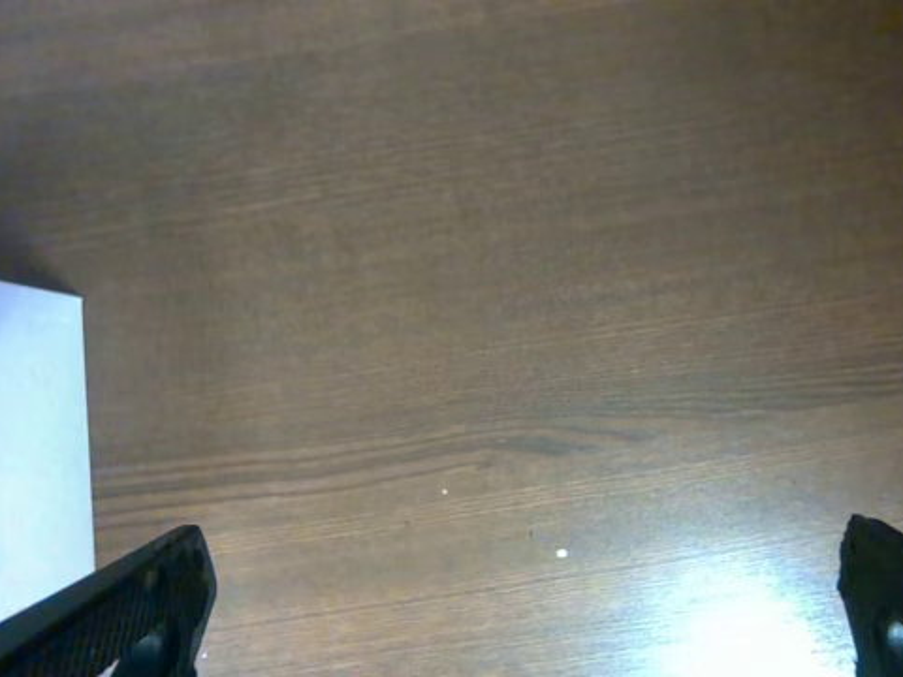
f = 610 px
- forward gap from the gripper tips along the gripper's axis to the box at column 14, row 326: 8.3 inches.
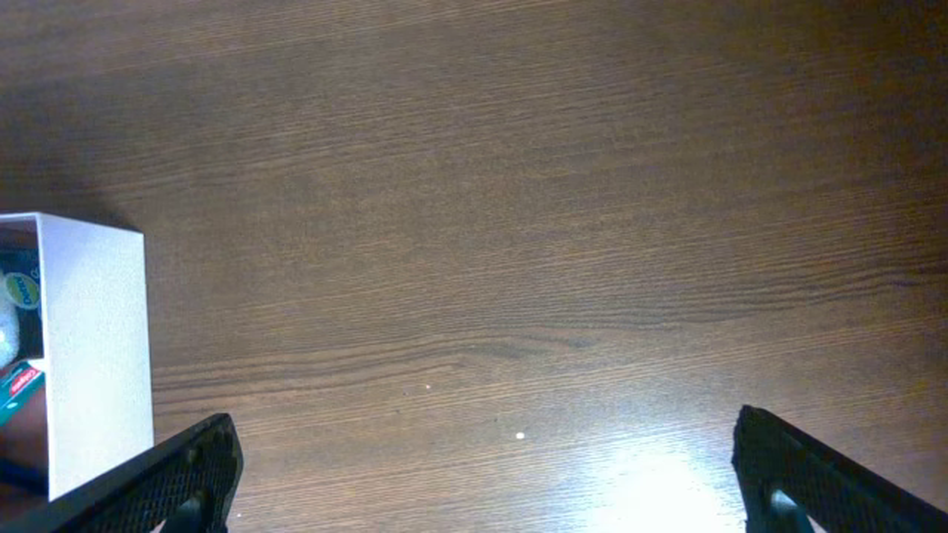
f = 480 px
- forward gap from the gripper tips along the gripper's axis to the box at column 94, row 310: 7.7 inches.
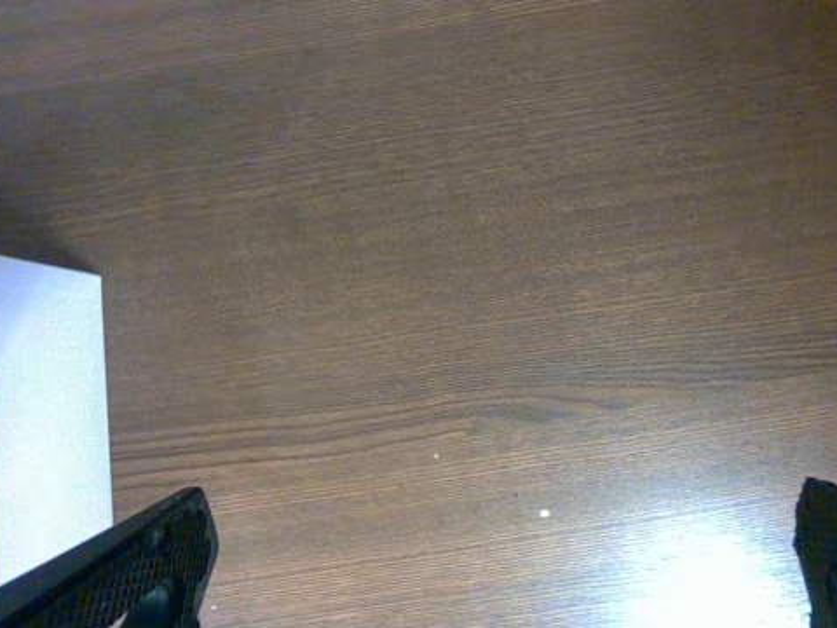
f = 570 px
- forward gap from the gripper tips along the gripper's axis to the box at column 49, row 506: 6.2 inches.
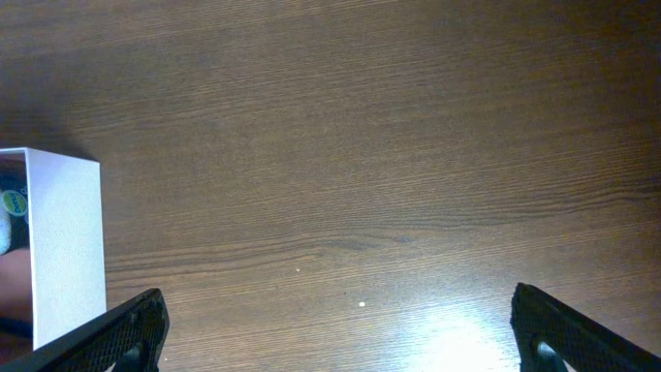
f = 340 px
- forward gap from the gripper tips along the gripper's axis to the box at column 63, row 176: 8.4 inches.
